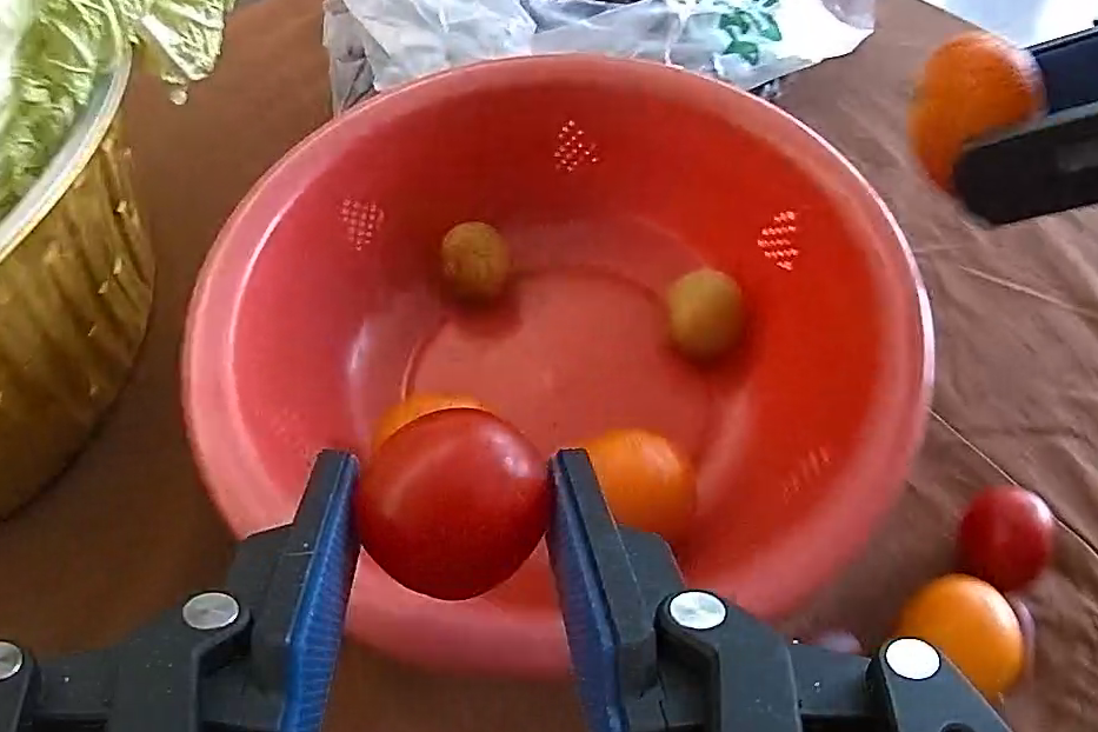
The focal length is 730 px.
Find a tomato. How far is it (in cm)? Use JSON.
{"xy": [457, 492], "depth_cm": 10.0}
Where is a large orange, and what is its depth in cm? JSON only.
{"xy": [979, 84], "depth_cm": 11.8}
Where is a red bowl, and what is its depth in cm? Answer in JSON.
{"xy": [613, 173], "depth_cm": 24.6}
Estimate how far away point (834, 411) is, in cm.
16.5
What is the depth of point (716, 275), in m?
0.213
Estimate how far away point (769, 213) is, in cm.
21.1
